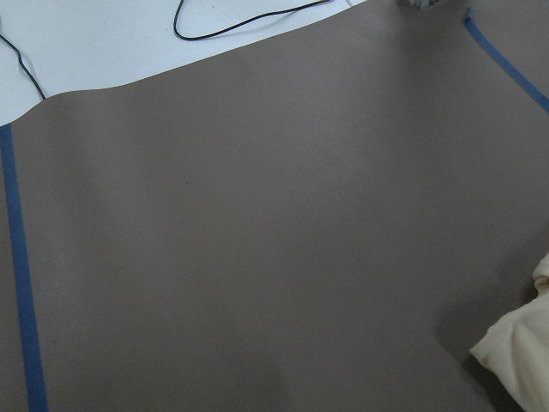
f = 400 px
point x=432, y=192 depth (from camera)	10.9 inches
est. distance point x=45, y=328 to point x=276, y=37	11.5 inches
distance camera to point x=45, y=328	9.6 inches
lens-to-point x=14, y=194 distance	11.4 inches
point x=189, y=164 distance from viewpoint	11.7 inches
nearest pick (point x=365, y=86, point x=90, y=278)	point x=90, y=278
